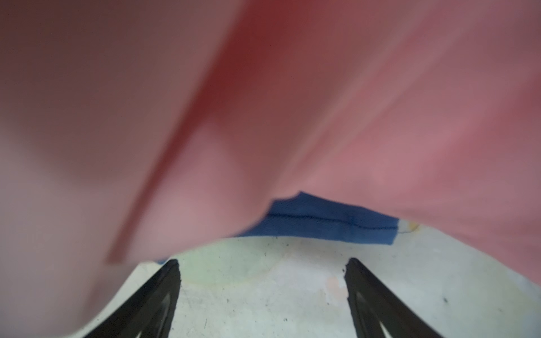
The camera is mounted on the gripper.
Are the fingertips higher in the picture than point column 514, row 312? yes
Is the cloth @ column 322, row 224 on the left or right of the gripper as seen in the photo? right
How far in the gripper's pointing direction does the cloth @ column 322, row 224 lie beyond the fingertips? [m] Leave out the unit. 0.030
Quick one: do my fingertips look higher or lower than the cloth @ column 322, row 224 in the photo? lower
